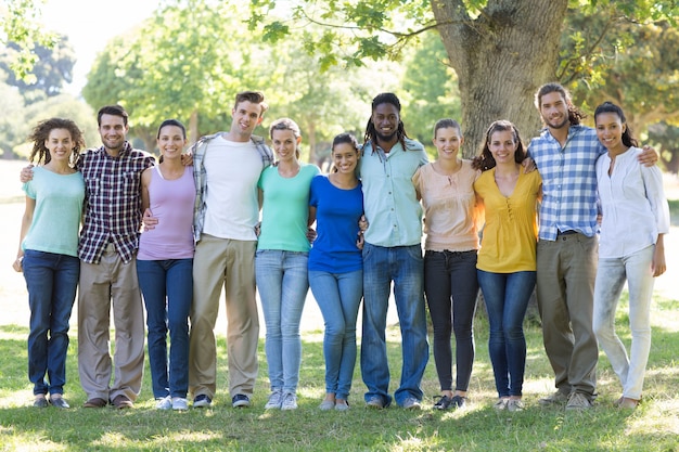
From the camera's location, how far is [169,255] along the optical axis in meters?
13.0

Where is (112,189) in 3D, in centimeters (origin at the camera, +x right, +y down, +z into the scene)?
(-178, -29, 1326)

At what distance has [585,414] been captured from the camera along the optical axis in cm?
1178

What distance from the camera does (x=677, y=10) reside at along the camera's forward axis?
19261 millimetres

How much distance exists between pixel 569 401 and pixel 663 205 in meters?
1.66

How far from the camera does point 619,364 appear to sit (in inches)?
492

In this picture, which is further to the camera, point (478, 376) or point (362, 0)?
point (362, 0)

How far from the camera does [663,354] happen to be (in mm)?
18085

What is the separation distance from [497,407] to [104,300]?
3.32 metres

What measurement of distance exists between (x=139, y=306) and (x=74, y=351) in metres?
6.90

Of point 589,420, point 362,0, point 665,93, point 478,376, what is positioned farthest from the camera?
point 665,93

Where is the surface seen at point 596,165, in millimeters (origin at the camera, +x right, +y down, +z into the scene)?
(1870, -443, 12332)

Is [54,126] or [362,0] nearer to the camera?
[54,126]

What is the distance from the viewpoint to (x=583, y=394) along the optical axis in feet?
41.3

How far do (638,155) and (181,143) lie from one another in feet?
11.7

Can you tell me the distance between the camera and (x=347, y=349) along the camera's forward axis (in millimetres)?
13077

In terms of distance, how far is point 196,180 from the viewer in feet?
43.5

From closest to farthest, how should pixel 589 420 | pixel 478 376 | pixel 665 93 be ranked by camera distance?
pixel 589 420 → pixel 478 376 → pixel 665 93

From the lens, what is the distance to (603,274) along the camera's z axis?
477 inches

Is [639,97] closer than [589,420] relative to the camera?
No

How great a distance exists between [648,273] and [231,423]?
317cm

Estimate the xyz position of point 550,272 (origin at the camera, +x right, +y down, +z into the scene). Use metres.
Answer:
(1.54, 0.34, 12.37)

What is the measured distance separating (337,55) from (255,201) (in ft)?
31.5
